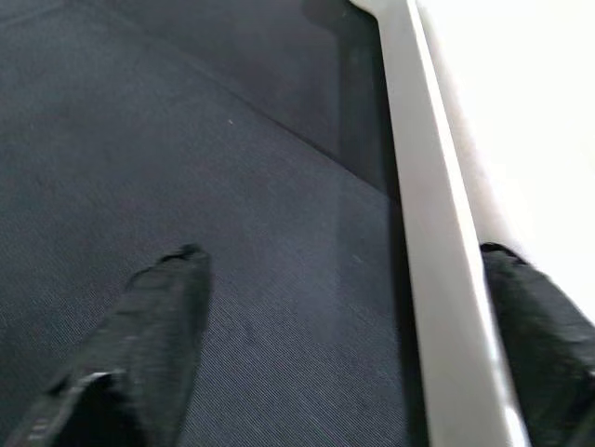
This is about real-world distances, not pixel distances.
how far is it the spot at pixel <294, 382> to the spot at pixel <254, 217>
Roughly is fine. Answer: 55 millimeters
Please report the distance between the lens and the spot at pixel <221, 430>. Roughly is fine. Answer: 90 millimeters
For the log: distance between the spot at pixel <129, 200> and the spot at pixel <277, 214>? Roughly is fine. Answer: 49 millimeters
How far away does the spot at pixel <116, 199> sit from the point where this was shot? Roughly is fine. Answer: 121 millimeters
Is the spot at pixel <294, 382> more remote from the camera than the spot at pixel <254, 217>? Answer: nope
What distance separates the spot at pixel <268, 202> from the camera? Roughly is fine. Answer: 135 millimeters
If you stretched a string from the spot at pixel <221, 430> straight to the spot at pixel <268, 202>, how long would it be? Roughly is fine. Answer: 73 millimeters
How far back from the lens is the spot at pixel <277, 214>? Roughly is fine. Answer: 133 millimeters
